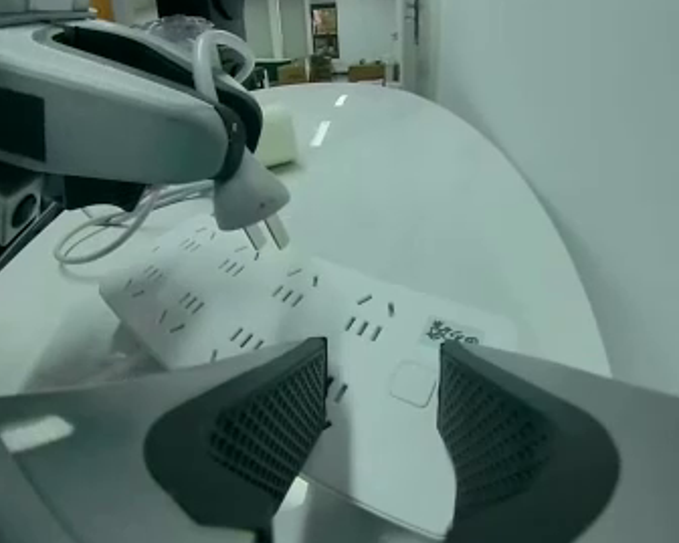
- the depth at the strip seen at column 247, row 291 (m)? Leave out the unit.
= 0.161
- For this image, is the camera closer to the plug or not, when compared with pixel column 170, row 23?
= Yep
